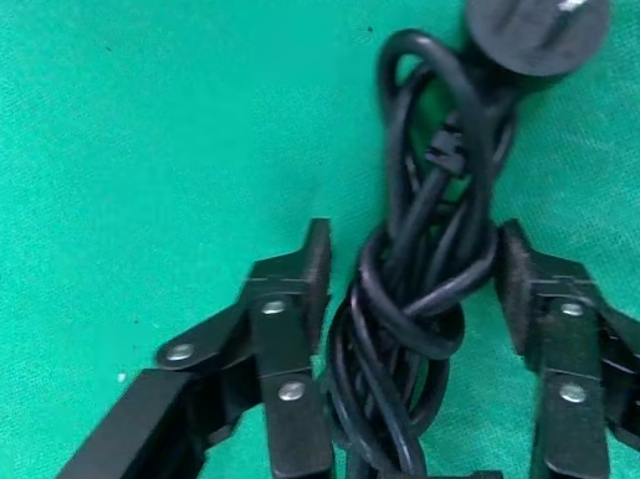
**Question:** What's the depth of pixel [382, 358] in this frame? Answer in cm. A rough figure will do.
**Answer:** 15 centimetres

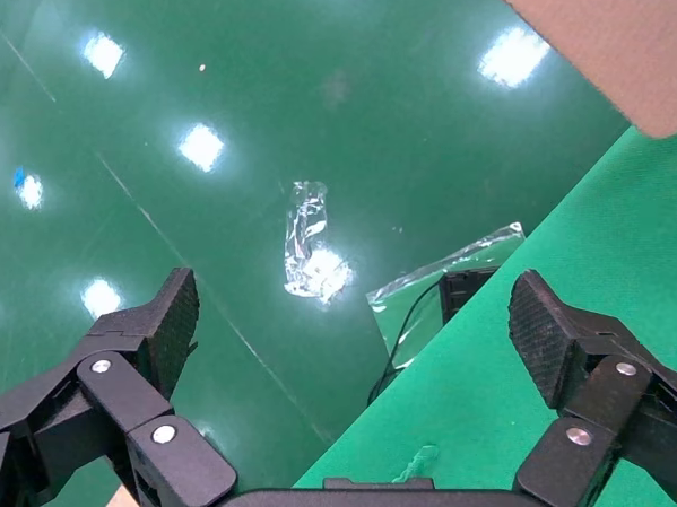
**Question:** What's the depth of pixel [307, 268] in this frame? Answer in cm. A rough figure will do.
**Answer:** 38 centimetres

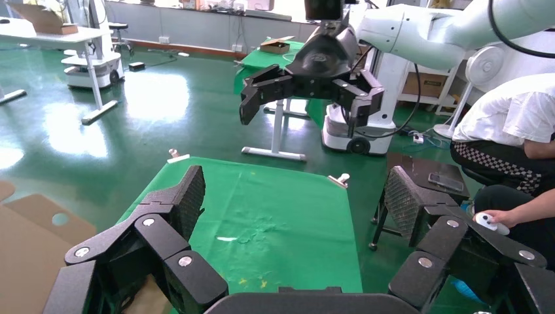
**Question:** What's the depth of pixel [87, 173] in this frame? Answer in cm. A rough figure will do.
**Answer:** 192 centimetres

